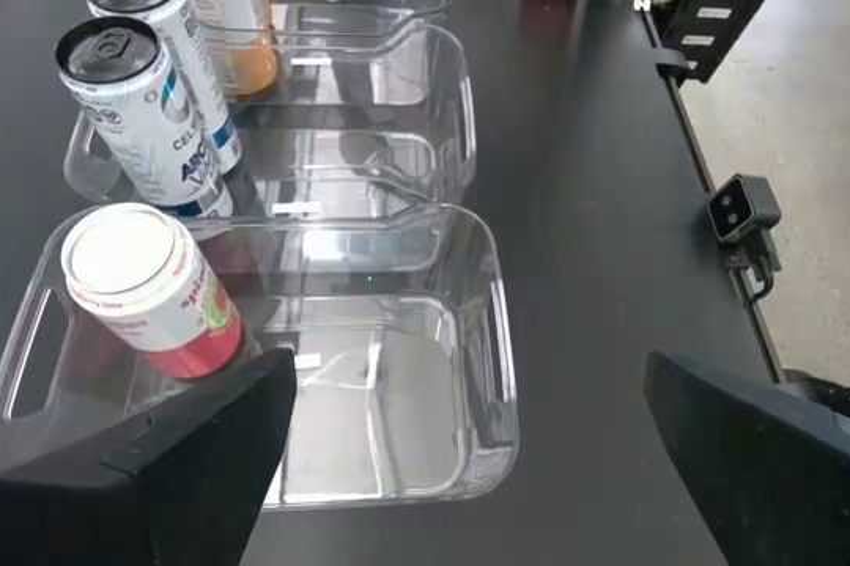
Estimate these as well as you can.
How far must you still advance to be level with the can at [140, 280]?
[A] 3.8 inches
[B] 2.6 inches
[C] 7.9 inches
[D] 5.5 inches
D
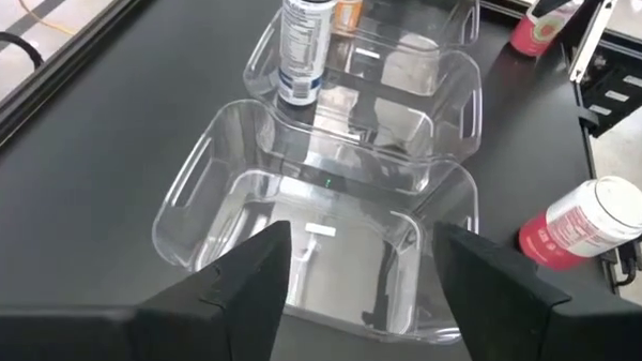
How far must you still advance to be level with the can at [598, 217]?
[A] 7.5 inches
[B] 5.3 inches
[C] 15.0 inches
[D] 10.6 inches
A
